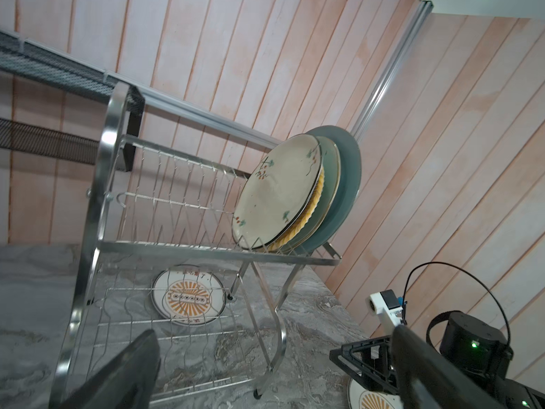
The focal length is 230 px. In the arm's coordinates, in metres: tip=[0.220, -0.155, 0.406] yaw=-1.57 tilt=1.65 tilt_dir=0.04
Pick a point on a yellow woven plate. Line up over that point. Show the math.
Yellow woven plate: pixel (303, 219)
Going straight down, the gripper lands: below the picture
Error right in the picture ≈ 0.060 m
Error up in the picture ≈ 0.226 m
Picture right, in the arm's axes = (cos(yaw), sin(yaw)) = (cos(-1.57), sin(-1.57)) = (0.001, -1.000)
Picture up, in the arm's axes = (-sin(yaw), cos(yaw)) = (1.000, 0.001)
Move = error right × picture right + error up × picture up = 0.060 × (0.001, -1.000) + 0.226 × (1.000, 0.001) = (0.226, -0.060) m
New position = tip + move = (0.220, -0.155) + (0.226, -0.060) = (0.446, -0.215) m
Distance to move = √(0.226² + (-0.060)²) = 0.234 m
Lined up before the move (within 0.02 m)? 0.234 ≥ 0.02, so no
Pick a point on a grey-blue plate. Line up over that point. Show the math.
Grey-blue plate: pixel (335, 133)
Going straight down, the gripper lands: below the picture
Error right in the picture ≈ 0.080 m
Error up in the picture ≈ 0.334 m
Picture right, in the arm's axes = (cos(yaw), sin(yaw)) = (cos(-1.57), sin(-1.57)) = (0.001, -1.000)
Picture up, in the arm's axes = (-sin(yaw), cos(yaw)) = (1.000, 0.001)
Move = error right × picture right + error up × picture up = 0.080 × (0.001, -1.000) + 0.334 × (1.000, 0.001) = (0.334, -0.080) m
New position = tip + move = (0.220, -0.155) + (0.334, -0.080) = (0.554, -0.235) m
Distance to move = √(0.334² + (-0.080)²) = 0.343 m
Lined up before the move (within 0.02 m)? 0.343 ≥ 0.02, so no
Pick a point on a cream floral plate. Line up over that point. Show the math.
Cream floral plate: pixel (275, 196)
Going straight down, the gripper lands: below the picture
Error right in the picture ≈ 0.022 m
Error up in the picture ≈ 0.290 m
Picture right, in the arm's axes = (cos(yaw), sin(yaw)) = (cos(-1.57), sin(-1.57)) = (0.001, -1.000)
Picture up, in the arm's axes = (-sin(yaw), cos(yaw)) = (1.000, 0.001)
Move = error right × picture right + error up × picture up = 0.022 × (0.001, -1.000) + 0.290 × (1.000, 0.001) = (0.290, -0.022) m
New position = tip + move = (0.220, -0.155) + (0.290, -0.022) = (0.510, -0.177) m
Distance to move = √(0.290² + (-0.022)²) = 0.291 m
Lined up before the move (within 0.02 m)? 0.291 ≥ 0.02, so no
